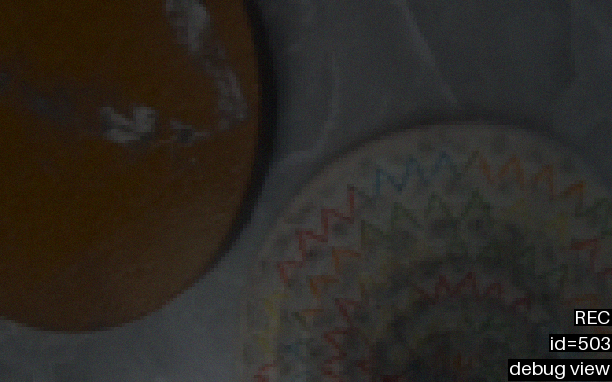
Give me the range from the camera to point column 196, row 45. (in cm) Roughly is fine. 11 centimetres
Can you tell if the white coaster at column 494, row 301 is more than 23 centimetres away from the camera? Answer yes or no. no
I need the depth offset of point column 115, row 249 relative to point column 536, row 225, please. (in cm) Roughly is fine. 2 centimetres
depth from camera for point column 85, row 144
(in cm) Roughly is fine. 12 centimetres
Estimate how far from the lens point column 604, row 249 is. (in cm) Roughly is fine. 9 centimetres
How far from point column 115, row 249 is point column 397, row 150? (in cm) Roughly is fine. 7 centimetres
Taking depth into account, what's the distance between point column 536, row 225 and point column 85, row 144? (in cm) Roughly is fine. 10 centimetres
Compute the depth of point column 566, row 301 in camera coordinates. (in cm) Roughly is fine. 9 centimetres
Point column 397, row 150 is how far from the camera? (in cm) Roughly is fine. 10 centimetres
